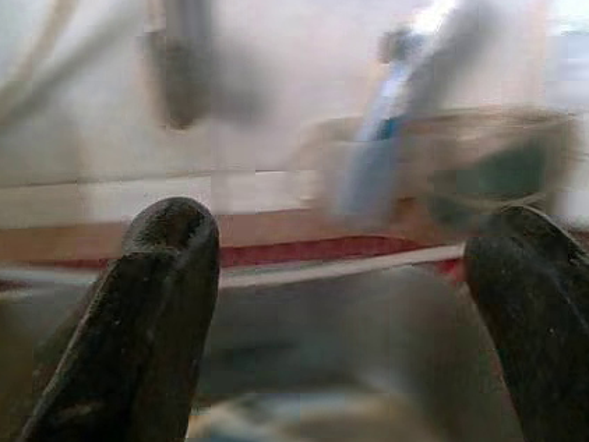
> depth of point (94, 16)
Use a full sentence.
The depth of point (94, 16) is 0.407m.
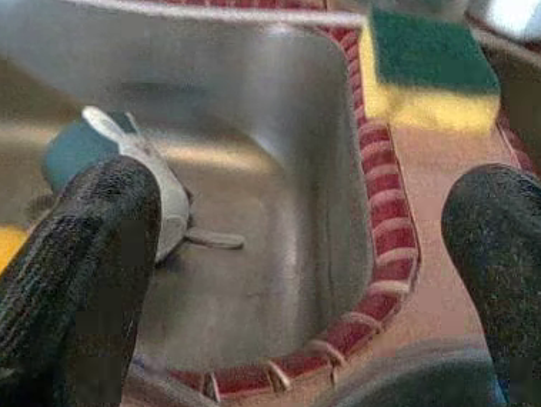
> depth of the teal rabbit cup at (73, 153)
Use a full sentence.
The depth of the teal rabbit cup at (73, 153) is 0.396m.
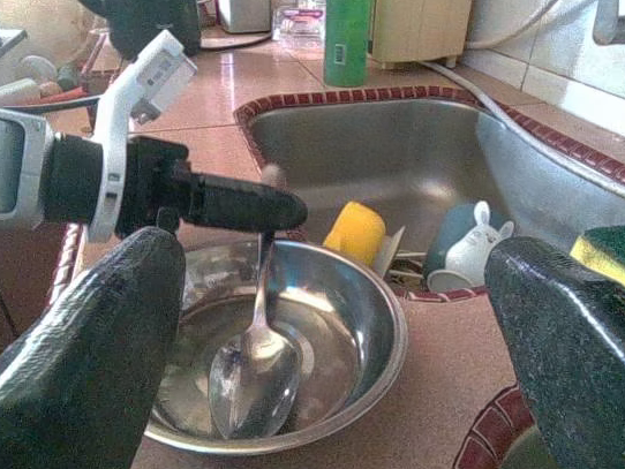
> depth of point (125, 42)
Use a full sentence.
The depth of point (125, 42) is 0.712m.
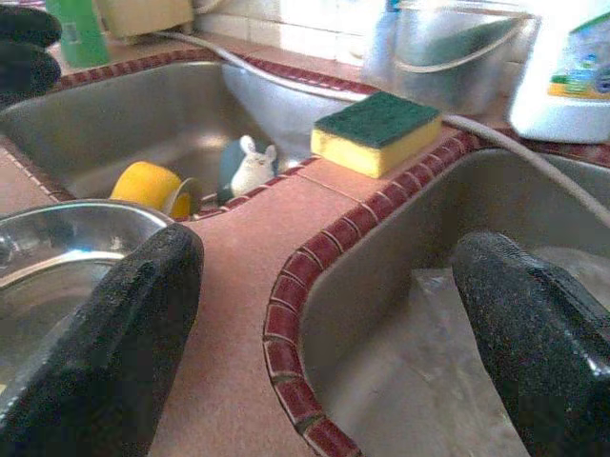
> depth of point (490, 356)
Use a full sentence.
The depth of point (490, 356) is 0.083m.
